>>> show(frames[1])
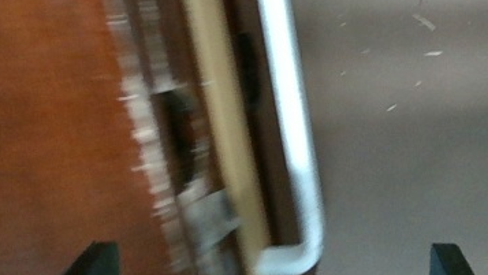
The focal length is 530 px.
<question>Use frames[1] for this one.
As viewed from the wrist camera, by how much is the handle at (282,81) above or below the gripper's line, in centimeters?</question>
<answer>up: 5.2 centimetres</answer>
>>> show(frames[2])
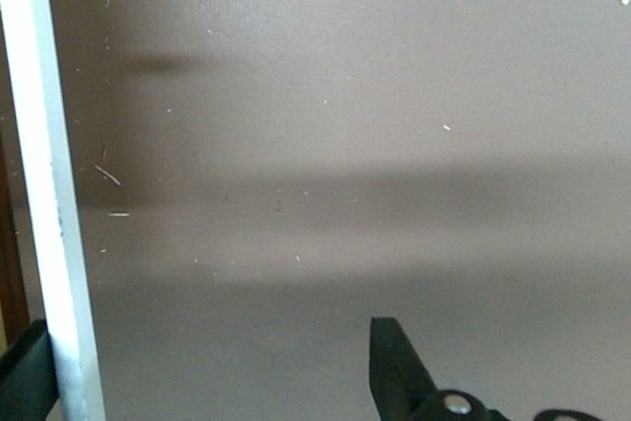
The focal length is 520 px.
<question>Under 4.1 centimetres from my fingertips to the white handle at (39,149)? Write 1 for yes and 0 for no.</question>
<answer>0</answer>
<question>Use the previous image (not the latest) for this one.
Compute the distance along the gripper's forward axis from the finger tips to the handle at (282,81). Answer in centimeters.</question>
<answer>4.6 centimetres</answer>
